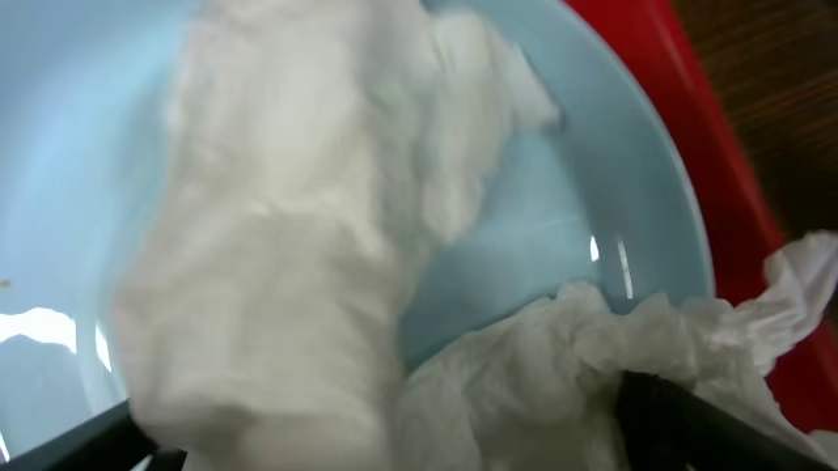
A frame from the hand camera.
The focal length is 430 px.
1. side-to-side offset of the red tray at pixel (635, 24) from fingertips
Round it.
From here, 6 cm to the right.
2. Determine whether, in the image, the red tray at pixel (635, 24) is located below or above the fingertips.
In the image, the red tray at pixel (635, 24) is above the fingertips.
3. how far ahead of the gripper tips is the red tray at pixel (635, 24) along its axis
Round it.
I'd say 6 cm.
